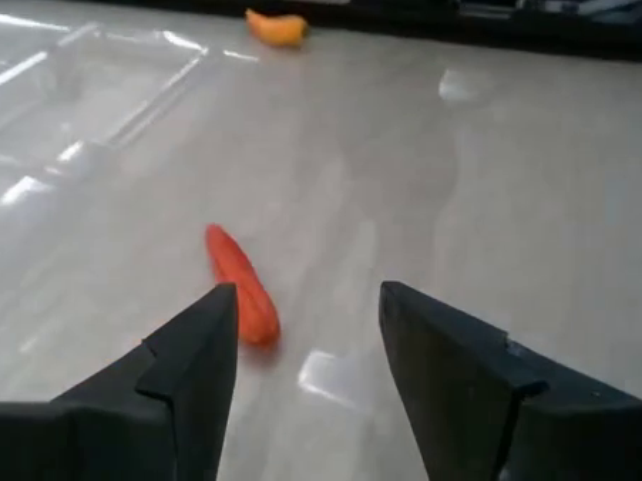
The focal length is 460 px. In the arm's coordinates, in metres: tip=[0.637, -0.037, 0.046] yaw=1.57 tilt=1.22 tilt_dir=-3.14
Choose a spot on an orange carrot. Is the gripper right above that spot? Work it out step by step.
Orange carrot: at (234, 269)
Where the gripper would land: (302, 383)
Gap right in the image ≈ -0.020 m
Gap up in the image ≈ 0.035 m
Image right, in the arm's axes = (cos(yaw), sin(yaw)) = (cos(1.57), sin(1.57)) = (0.001, 1.000)
Image up, in the arm's axes = (-sin(yaw), cos(yaw)) = (-1.000, 0.001)
Move = gap right × image right + gap up × image up = -0.020 × (0.001, 1.000) + 0.035 × (-1.000, 0.001) = (-0.035, -0.020) m
New position = tip + move = (0.637, -0.037) + (-0.035, -0.020) = (0.602, -0.057) m
Distance to move = √((-0.035)² + (-0.020)²) = 0.040 m
Lined up (within 0.02 m)? 0.040 ≥ 0.02, so no
